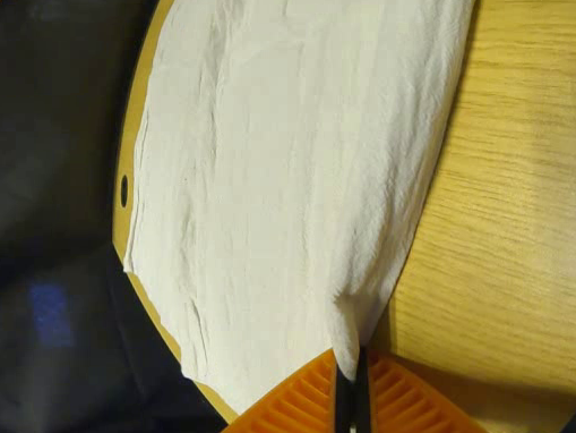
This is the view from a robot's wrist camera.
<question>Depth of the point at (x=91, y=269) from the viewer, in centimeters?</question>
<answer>Approximately 62.0cm</answer>
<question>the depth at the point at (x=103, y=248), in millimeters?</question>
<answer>Approximately 647mm</answer>
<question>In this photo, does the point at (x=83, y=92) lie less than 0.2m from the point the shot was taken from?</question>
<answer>No</answer>
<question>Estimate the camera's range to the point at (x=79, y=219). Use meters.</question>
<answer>Approximately 0.611m</answer>
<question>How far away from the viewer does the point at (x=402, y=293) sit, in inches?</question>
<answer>Approximately 4.6in</answer>
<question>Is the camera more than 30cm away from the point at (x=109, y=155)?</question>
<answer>Yes</answer>
